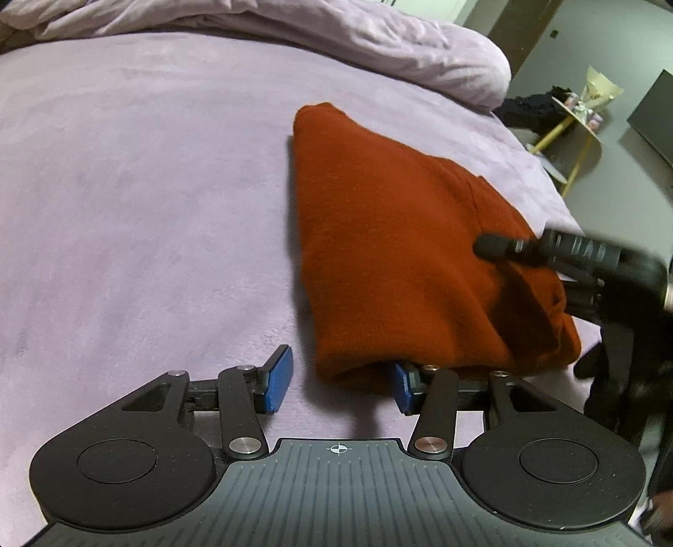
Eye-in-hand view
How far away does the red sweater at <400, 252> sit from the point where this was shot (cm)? About 15.6 centimeters
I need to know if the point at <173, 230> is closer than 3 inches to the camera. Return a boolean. False
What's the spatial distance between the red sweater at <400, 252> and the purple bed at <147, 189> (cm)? About 19.1 centimeters
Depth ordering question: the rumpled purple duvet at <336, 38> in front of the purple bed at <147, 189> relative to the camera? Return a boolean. False
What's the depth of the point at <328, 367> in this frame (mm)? About 135 millimeters
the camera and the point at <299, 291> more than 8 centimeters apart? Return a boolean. True
